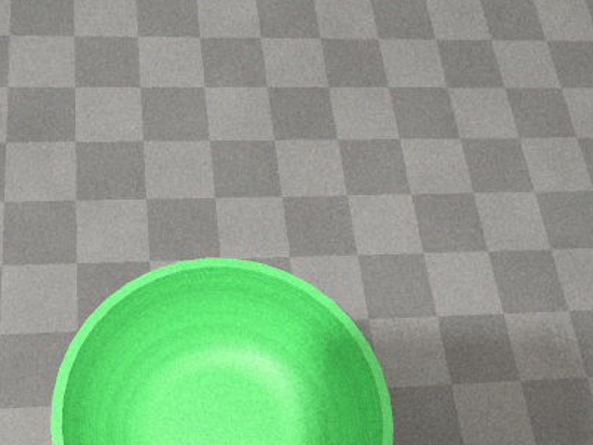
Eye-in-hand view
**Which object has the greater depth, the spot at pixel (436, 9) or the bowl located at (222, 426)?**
spot at pixel (436, 9)

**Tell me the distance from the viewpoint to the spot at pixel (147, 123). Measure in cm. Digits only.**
31.3

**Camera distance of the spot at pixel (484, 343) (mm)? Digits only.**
294

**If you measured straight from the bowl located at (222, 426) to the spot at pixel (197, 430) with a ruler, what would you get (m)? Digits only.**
0.008

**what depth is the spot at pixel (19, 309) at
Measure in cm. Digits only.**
26.8

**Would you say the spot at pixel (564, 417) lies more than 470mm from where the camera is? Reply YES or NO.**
NO.

